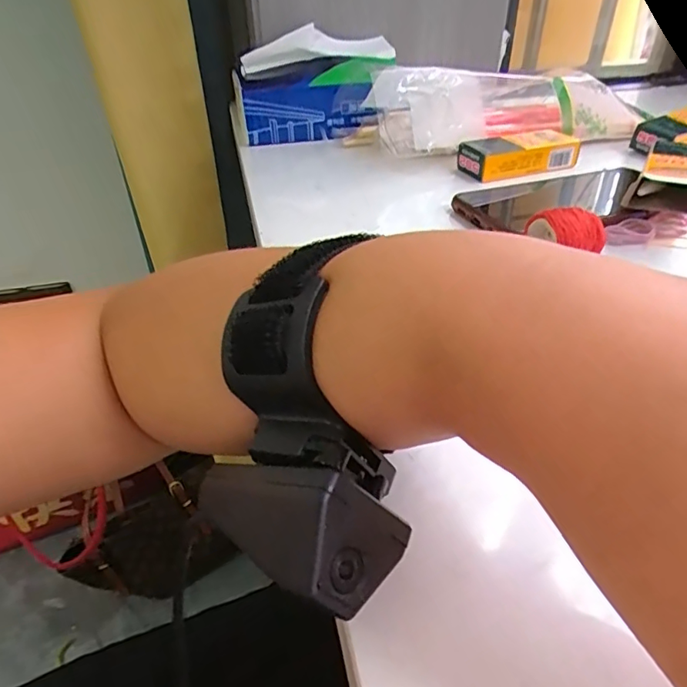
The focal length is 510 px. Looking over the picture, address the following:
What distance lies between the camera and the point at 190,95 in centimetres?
67.0

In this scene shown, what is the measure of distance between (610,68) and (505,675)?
0.90 meters

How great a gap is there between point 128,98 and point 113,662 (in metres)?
0.60

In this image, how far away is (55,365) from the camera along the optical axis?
0.689 feet

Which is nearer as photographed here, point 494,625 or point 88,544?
point 494,625

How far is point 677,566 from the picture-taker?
83mm

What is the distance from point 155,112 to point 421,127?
0.43 metres

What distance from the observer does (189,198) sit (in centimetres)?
101.3

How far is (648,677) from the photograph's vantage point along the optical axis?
13.7cm

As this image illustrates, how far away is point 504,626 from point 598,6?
876mm

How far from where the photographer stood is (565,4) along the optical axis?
73.0 centimetres

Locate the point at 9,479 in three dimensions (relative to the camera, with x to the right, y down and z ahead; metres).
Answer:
(-0.134, 0.054, 0.206)

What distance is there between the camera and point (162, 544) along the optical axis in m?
0.94

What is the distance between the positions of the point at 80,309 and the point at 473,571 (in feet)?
0.63

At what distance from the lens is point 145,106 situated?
661 millimetres

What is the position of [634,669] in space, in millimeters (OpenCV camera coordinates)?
(78, 88, 139)

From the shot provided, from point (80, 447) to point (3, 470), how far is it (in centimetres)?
2.8

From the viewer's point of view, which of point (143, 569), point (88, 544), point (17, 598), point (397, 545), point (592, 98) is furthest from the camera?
point (17, 598)

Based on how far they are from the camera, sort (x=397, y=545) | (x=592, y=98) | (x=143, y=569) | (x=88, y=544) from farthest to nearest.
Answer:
(x=143, y=569) > (x=88, y=544) > (x=592, y=98) > (x=397, y=545)

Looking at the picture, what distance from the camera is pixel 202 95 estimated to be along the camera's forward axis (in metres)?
0.68

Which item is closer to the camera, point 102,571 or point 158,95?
point 158,95

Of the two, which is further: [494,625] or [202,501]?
[202,501]

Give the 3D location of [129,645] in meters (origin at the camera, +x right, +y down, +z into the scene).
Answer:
(-0.196, 0.276, 0.470)
